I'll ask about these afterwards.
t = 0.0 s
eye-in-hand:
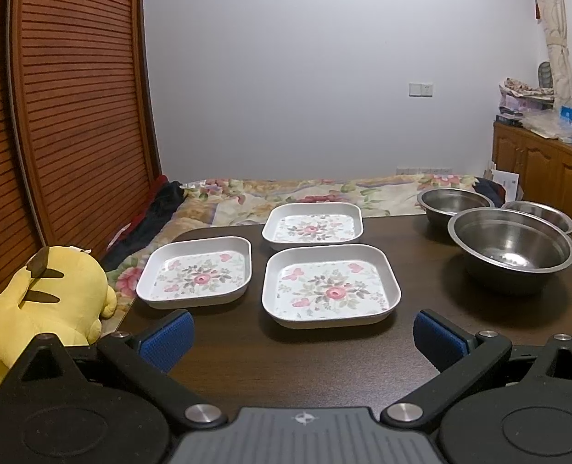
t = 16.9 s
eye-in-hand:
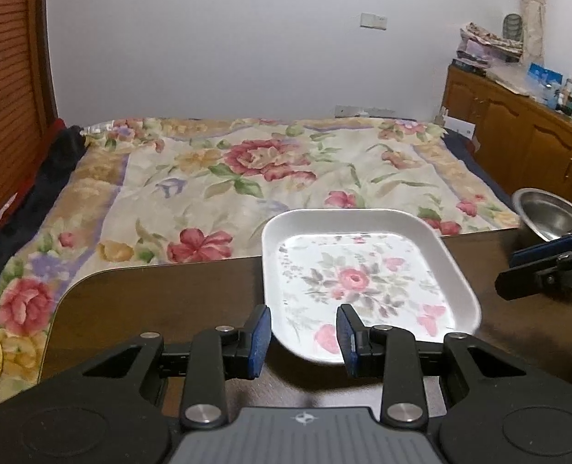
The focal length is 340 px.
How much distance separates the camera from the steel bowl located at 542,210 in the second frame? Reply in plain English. The image puts the steel bowl located at 542,210 in the second frame at a depth of 31.2 cm.
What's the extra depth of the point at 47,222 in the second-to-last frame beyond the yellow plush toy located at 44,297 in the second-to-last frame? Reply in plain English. From the viewpoint, the point at 47,222 in the second-to-last frame is farther than the yellow plush toy located at 44,297 in the second-to-last frame by approximately 16.2 cm.
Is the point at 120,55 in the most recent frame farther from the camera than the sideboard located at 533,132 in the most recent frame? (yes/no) Yes
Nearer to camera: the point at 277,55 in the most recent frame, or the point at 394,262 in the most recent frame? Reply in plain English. Of the point at 277,55 in the most recent frame and the point at 394,262 in the most recent frame, the lower depth value goes to the point at 394,262 in the most recent frame.
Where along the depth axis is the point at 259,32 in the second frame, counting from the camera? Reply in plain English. The point at 259,32 in the second frame has a depth from the camera of 166.0 cm.
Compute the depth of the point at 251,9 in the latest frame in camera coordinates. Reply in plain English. The depth of the point at 251,9 in the latest frame is 156.9 cm.
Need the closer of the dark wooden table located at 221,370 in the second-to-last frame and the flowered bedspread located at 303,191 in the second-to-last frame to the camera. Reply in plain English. Of the dark wooden table located at 221,370 in the second-to-last frame and the flowered bedspread located at 303,191 in the second-to-last frame, the shallower in depth is the dark wooden table.
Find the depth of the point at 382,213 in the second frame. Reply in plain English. The distance from the camera to the point at 382,213 in the second frame comes out to 30.3 cm.
